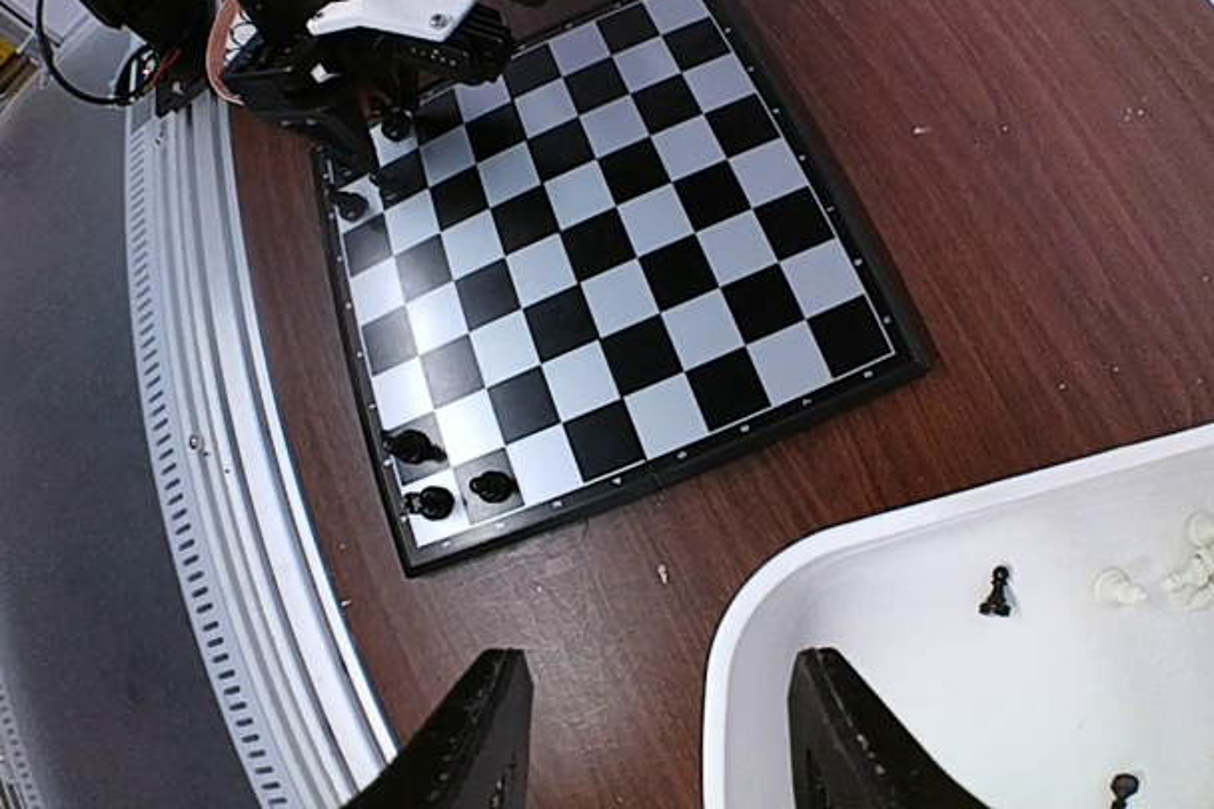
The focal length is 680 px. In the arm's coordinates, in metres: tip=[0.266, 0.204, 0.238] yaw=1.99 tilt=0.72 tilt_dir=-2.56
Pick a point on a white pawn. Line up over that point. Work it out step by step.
White pawn: at (1115, 590)
Going straight down, the gripper lands at: (731, 575)
Error right in the picture ≈ 0.196 m
Error up in the picture ≈ -0.028 m
Picture right, in the arm's axes = (cos(yaw), sin(yaw)) = (cos(1.99), sin(1.99)) = (-0.407, 0.913)
Picture up, in the arm's axes = (-sin(yaw), cos(yaw)) = (-0.913, -0.407)
Move = error right × picture right + error up × picture up = 0.196 × (-0.407, 0.913) + (-0.028) × (-0.913, -0.407) = (-0.054, 0.190) m
Target = tip + move = (0.266, 0.204) + (-0.054, 0.190) = (0.212, 0.394) m
Length of the move = √((-0.054)² + 0.190²) = 0.198 m
Already lined up (within 0.02 m)? 0.198 ≥ 0.02, so no
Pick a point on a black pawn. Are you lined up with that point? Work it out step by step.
Black pawn: at (432, 504)
Going straight down, the gripper lands at: (731, 575)
Error right in the picture ≈ -0.147 m
Error up in the picture ≈ 0.035 m
Picture right, in the arm's axes = (cos(yaw), sin(yaw)) = (cos(1.99), sin(1.99)) = (-0.407, 0.913)
Picture up, in the arm's axes = (-sin(yaw), cos(yaw)) = (-0.913, -0.407)
Move = error right × picture right + error up × picture up = -0.147 × (-0.407, 0.913) + 0.035 × (-0.913, -0.407) = (0.028, -0.148) m
Target = tip + move = (0.266, 0.204) + (0.028, -0.148) = (0.294, 0.056) m
Length of the move = √(0.028² + (-0.148)²) = 0.151 m
Lined up (within 0.02 m)? 0.151 ≥ 0.02, so no
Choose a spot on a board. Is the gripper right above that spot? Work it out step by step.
Board: at (609, 280)
Going straight down, the gripper lands at: (731, 575)
Error right in the picture ≈ -0.053 m
Error up in the picture ≈ 0.145 m
Picture right, in the arm's axes = (cos(yaw), sin(yaw)) = (cos(1.99), sin(1.99)) = (-0.407, 0.913)
Picture up, in the arm's axes = (-sin(yaw), cos(yaw)) = (-0.913, -0.407)
Move = error right × picture right + error up × picture up = -0.053 × (-0.407, 0.913) + 0.145 × (-0.913, -0.407) = (-0.111, -0.107) m
Target = tip + move = (0.266, 0.204) + (-0.111, -0.107) = (0.155, 0.097) m
Length of the move = √((-0.111)² + (-0.107)²) = 0.154 m
Lined up (within 0.02 m)? 0.154 ≥ 0.02, so no
